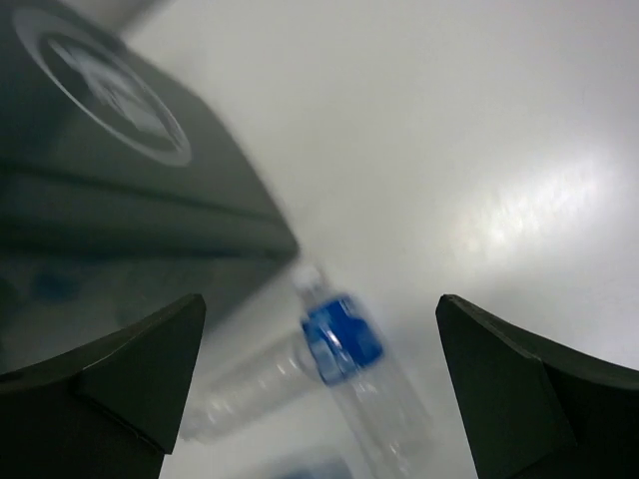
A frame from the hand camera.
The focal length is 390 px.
- Give me the range from the camera to the blue-labelled bottle at column 344, row 339.
- 36.0 centimetres
- Quick check: how far is the spot at column 622, row 60 from the blue-labelled bottle at column 344, row 339?
- 34.4 centimetres
- Guess how far the bin at column 120, row 170 is from the lens.
- 23.1 centimetres
- Find the depth of the spot at column 622, row 60.
- 33.6 centimetres
- Need to know the nearer one: the unlabelled bottle at column 250, row 384 or the spot at column 443, row 405.
- the spot at column 443, row 405
- Along the viewing direction, how far away is the spot at column 356, row 361?
- 35.5 centimetres
- i need the depth for the spot at column 204, row 367
- 48.6 centimetres
- How far away does the spot at column 324, row 64 sit from the point where this was shot?
- 44.4 centimetres
